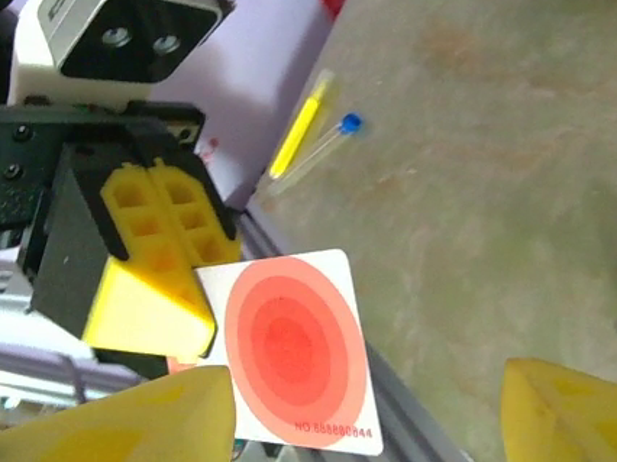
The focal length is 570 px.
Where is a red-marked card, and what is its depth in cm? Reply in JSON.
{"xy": [290, 343], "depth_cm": 15.9}
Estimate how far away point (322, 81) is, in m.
0.618
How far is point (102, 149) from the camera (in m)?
0.193
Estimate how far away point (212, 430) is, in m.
0.082
